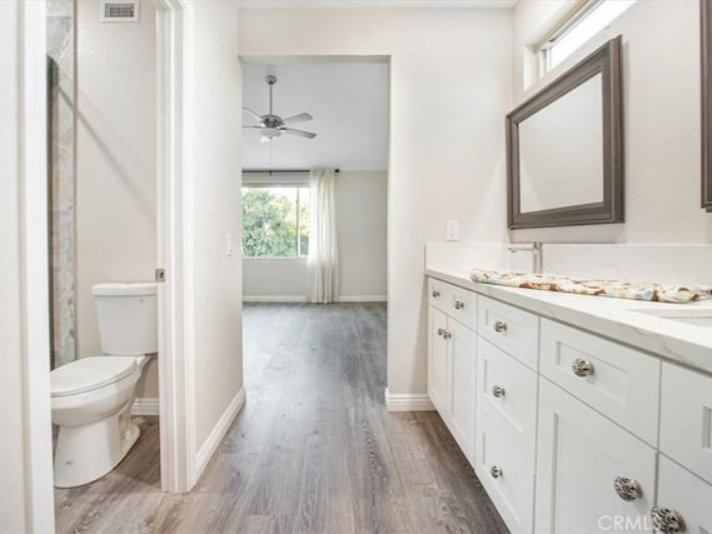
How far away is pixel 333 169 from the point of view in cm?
626

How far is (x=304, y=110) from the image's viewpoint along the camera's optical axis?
428 centimetres

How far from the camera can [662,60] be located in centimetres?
123

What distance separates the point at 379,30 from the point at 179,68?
1.30 m

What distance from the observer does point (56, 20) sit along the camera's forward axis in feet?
6.16

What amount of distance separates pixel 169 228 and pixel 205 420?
897mm

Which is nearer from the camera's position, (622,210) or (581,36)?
(622,210)

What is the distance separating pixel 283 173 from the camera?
20.6 ft

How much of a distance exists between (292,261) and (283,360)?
3577 mm

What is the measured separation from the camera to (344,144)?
5.36m

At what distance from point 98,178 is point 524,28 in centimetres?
258

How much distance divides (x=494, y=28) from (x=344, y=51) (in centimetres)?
91

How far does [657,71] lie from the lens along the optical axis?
1.25m

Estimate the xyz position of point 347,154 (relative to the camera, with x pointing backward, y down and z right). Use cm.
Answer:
(-573, -185, -16)

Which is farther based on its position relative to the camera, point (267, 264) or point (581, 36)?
point (267, 264)

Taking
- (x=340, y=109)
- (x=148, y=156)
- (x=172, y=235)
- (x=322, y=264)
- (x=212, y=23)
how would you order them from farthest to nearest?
(x=322, y=264), (x=340, y=109), (x=148, y=156), (x=212, y=23), (x=172, y=235)

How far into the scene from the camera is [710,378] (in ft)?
1.73

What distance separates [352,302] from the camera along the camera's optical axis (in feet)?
21.2

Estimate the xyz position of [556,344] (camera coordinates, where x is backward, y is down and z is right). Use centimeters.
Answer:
(-89, 19, 49)

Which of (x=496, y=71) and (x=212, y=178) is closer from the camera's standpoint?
(x=212, y=178)

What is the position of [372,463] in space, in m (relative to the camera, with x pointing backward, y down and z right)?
(-1.60, 0.90, 0.07)

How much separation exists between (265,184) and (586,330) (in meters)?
6.18

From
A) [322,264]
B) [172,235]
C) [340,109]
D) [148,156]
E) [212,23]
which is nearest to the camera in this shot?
[172,235]
